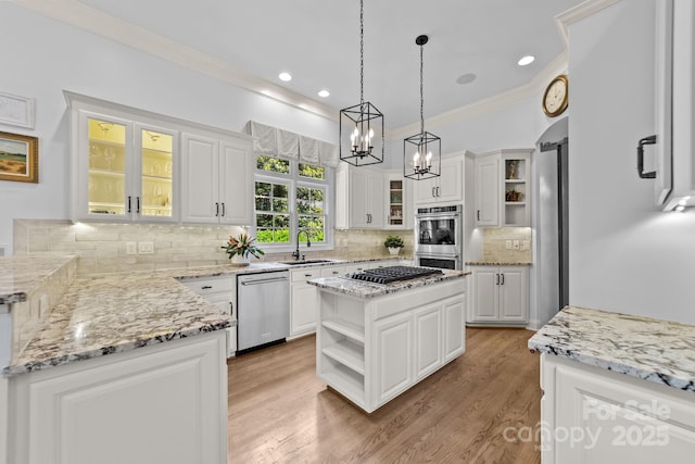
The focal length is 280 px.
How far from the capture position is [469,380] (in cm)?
250

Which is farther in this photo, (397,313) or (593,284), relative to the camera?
(397,313)

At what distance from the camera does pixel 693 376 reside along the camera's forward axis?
725mm

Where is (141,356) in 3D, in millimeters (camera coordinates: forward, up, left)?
(1011, -453, 746)

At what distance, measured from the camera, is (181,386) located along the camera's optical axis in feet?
3.59

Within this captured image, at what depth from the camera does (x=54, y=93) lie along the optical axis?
245cm

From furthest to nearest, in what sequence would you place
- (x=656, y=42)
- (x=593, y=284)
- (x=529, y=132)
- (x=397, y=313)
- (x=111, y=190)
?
1. (x=529, y=132)
2. (x=111, y=190)
3. (x=397, y=313)
4. (x=593, y=284)
5. (x=656, y=42)

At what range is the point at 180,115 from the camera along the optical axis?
123 inches

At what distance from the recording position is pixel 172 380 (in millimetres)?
1072

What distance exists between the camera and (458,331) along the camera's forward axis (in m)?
2.79

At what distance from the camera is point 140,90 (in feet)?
9.46

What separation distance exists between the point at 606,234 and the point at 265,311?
295 cm

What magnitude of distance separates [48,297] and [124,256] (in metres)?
1.82

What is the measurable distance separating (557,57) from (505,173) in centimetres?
145

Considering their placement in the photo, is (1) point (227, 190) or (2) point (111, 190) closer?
(2) point (111, 190)

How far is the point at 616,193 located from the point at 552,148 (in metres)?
1.91

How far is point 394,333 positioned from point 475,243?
9.13 ft

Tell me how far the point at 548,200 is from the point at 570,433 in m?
2.77

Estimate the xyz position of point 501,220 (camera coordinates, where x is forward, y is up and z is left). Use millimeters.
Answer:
(4082, 175, -2250)

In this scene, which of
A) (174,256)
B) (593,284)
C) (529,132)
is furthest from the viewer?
(529,132)

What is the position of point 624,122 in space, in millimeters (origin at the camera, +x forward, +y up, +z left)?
(1275, 502, -1269)

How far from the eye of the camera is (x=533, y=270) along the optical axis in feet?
12.7

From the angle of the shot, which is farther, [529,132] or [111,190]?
[529,132]
